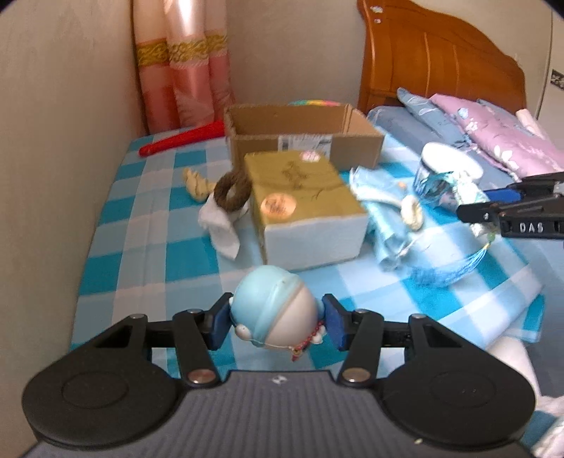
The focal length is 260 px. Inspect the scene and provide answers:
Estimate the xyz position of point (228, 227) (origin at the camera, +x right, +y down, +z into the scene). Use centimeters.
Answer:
(-4.7, -0.9, 24.2)

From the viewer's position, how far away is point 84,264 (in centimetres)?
24.8

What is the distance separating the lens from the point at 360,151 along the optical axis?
365 millimetres

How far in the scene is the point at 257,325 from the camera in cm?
11.6

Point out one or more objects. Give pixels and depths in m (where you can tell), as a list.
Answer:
- small round toy [279, 310]: 0.116 m
- white rag [222, 226]: 0.241 m
- bench [148, 254]: 0.264 m
- brown rope ring [233, 192]
- twisted cream rope toy [196, 183]
- gold box [307, 208]: 0.223 m

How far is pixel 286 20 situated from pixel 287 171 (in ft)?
3.615

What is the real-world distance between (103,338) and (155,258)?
20.2 centimetres

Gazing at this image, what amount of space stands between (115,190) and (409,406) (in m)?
0.439

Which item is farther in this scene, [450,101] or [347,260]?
[450,101]

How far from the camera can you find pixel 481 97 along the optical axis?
1144 millimetres

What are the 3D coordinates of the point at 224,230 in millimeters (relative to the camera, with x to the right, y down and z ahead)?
(-51, -6, 244)

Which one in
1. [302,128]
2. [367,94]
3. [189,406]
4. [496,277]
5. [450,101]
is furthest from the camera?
[367,94]

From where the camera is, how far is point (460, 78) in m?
1.057

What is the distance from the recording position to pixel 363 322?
0.092 meters

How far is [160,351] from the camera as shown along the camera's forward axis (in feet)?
0.604

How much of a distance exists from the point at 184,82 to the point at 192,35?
0.383 ft

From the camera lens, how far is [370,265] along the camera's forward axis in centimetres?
25.8

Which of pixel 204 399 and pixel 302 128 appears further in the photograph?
pixel 302 128
